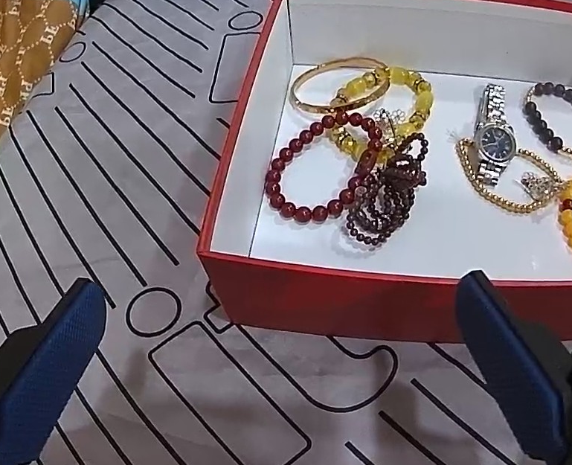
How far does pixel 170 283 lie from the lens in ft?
0.697

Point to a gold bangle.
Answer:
(335, 83)

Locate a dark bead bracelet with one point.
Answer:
(564, 120)

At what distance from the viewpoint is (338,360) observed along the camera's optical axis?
0.623 ft

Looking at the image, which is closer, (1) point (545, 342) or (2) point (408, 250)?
(1) point (545, 342)

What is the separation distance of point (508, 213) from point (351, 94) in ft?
0.384

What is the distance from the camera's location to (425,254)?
0.212 m

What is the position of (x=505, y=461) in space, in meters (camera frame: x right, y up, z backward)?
(0.090, -0.100, -0.160)

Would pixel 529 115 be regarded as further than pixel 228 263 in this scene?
Yes

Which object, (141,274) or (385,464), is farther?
(141,274)

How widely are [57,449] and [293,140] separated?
19.6 cm

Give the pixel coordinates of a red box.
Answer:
[329,293]

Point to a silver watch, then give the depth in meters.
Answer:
(491, 131), 0.229 meters

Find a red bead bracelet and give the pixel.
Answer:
[312, 175]

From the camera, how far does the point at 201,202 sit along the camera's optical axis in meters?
0.236

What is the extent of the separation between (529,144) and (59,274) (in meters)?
0.271

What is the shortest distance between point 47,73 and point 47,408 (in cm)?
34.4

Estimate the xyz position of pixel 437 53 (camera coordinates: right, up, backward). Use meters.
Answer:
(0.097, 0.110, -0.262)

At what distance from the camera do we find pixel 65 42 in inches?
13.47

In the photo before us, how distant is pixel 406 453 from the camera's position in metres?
0.167

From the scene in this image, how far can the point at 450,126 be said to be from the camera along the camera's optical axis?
251mm

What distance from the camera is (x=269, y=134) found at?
23.7 cm
